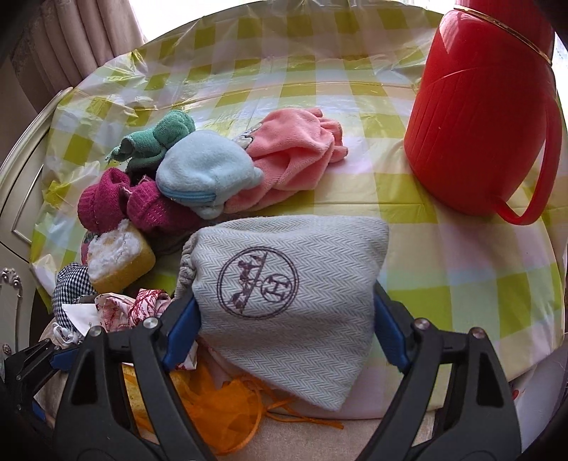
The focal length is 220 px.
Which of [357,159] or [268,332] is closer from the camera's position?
[268,332]

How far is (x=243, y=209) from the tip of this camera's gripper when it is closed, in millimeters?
75

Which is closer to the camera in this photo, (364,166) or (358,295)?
(358,295)

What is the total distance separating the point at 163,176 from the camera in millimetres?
157

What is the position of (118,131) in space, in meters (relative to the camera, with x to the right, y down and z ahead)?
(-0.357, -0.189, 0.329)

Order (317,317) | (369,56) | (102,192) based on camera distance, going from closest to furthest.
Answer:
(317,317), (102,192), (369,56)

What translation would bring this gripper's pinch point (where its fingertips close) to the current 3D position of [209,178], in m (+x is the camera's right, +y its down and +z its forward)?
(-0.057, -0.066, 0.018)

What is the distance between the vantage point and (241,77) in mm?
364

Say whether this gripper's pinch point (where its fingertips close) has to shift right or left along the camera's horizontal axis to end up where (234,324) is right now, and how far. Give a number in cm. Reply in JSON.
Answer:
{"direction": "left", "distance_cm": 2.4}

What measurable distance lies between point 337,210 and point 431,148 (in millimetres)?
100

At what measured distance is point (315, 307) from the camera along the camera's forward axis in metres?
0.084

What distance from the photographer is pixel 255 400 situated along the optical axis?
106 mm

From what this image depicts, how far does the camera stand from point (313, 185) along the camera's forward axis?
0.185m

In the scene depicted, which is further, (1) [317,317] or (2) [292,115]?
(2) [292,115]

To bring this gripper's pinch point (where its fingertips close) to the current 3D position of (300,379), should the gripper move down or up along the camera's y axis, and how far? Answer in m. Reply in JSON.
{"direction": "down", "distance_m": 0.035}

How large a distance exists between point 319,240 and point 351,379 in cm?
7.0

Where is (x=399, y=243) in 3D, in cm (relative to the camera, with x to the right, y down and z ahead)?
(9.0, 1.9, 15.8)

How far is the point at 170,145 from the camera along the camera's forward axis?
20.5 centimetres

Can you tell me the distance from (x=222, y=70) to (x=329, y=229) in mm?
461

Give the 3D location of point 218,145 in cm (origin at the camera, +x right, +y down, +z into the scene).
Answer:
(-5.6, -6.0, 16.3)

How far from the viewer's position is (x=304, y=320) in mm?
84

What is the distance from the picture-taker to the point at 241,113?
0.291 metres

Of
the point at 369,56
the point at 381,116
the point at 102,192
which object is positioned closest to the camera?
the point at 102,192

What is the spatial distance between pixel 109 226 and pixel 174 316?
0.157 meters

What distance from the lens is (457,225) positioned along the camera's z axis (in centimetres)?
15.5

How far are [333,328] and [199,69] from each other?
0.538 metres
